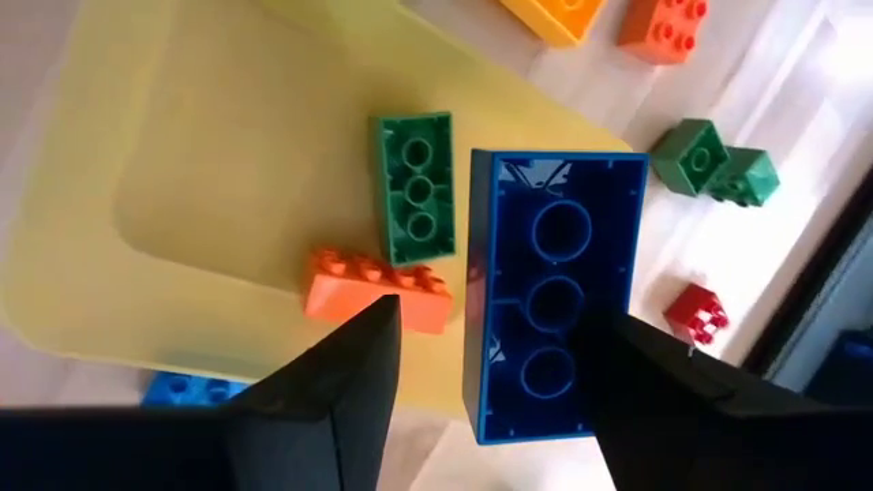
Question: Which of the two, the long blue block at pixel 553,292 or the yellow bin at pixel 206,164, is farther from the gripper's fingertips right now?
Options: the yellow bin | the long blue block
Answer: the yellow bin

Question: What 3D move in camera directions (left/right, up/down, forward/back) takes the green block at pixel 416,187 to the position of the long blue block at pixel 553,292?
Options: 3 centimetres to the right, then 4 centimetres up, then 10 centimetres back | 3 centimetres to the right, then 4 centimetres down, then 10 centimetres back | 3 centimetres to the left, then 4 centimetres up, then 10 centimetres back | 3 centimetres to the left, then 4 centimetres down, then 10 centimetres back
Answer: 3 centimetres to the right, then 4 centimetres down, then 10 centimetres back

